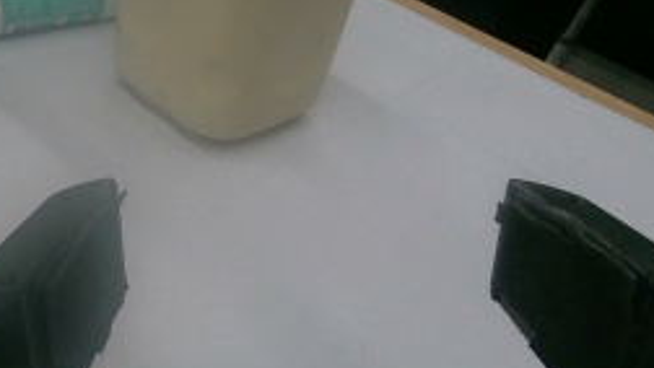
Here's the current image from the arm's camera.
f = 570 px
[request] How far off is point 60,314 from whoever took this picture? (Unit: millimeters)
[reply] 70 mm from the camera.
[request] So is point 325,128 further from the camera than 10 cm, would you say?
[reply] yes
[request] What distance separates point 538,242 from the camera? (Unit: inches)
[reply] Roughly 3.6 in from the viewpoint.
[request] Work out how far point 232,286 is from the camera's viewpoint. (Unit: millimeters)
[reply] Maybe 185 mm.
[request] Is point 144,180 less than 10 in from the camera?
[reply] yes
